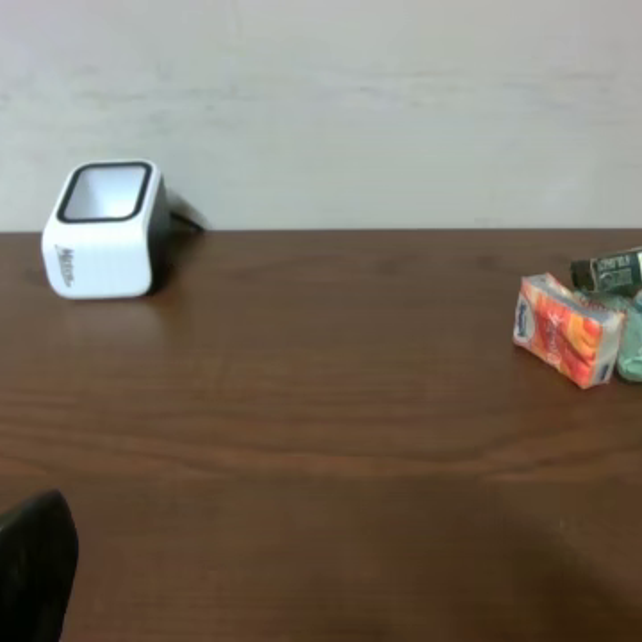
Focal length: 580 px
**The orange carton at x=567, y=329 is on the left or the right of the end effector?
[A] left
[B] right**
B

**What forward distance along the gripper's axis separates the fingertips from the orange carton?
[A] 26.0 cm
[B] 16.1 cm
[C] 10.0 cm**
A

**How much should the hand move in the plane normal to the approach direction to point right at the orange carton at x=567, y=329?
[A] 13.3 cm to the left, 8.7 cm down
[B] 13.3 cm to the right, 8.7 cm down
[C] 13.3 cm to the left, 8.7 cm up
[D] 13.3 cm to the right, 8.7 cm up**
B

